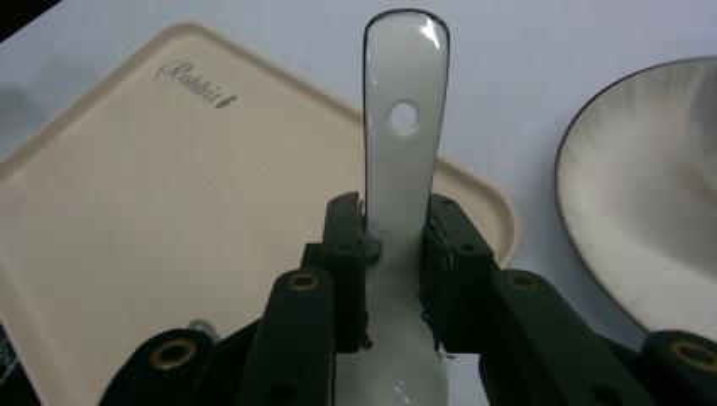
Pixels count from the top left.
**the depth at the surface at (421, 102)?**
The picture puts the surface at (421, 102) at a depth of 3.1 inches.

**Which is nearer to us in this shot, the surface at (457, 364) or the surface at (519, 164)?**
Comparing the surface at (457, 364) with the surface at (519, 164), the nearer to the camera is the surface at (457, 364).

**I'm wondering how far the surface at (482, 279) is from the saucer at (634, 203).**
The direct distance between the saucer at (634, 203) and the surface at (482, 279) works out to 7.4 inches.

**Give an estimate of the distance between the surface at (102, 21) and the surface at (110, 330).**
Between the surface at (102, 21) and the surface at (110, 330), the distance is 14.3 inches.

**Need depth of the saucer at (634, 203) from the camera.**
The estimated depth of the saucer at (634, 203) from the camera is 8.1 inches.

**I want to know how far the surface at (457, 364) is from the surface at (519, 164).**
The distance of the surface at (457, 364) from the surface at (519, 164) is about 5.1 inches.

